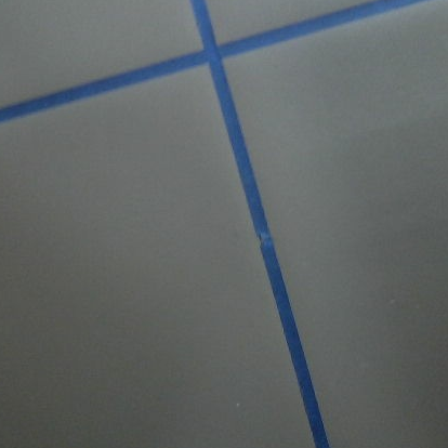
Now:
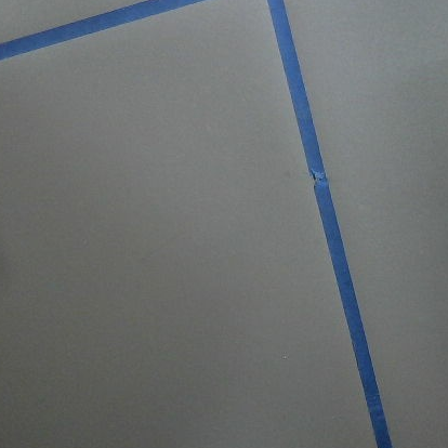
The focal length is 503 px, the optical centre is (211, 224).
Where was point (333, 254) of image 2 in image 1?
[280, 309]
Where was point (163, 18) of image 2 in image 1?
[117, 96]
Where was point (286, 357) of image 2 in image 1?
[239, 405]
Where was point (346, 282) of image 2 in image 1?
[293, 334]
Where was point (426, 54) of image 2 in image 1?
[359, 125]
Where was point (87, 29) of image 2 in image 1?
[45, 106]
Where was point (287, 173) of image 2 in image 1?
[235, 235]
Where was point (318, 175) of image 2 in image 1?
[264, 236]
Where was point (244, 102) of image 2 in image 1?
[193, 171]
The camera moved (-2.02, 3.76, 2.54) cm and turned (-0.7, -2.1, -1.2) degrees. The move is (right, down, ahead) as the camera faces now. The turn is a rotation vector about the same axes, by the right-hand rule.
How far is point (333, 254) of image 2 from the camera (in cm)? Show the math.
Match in image 1: (280, 309)
Lens distortion: small
Without the rotation = (280, 309) rotated by (0.7, 2.1, 1.2) degrees = (297, 305)
Parallax in y = 305 - 254 = 51 px
Pixels from centre = 305 - 224 = 81 px
Depth = (focal length * move down - pixels from centre * move ahead) / parallax = (503 * 3.76 - 81 * 2.54) / 51 = (1891.28 - 205.74) / 51 = 1685.54 / 51 = 33.0 cm
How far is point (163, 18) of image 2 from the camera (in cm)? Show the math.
Match in image 1: (117, 96)
Lens distortion: small
Without the rotation = (117, 96) rotated by (0.7, 2.1, 1.2) degrees = (138, 88)
Parallax in y = 88 - 18 = 70 px
Pixels from centre = 88 - 224 = -136 px
Depth = (focal length * move down - pixels from centre * move ahead) / parallax = (503 * 3.76 - (-136) * 2.54) / 70 = (1891.28 - (-345.44)) / 70 = 2236.72 / 70 = 32.0 cm
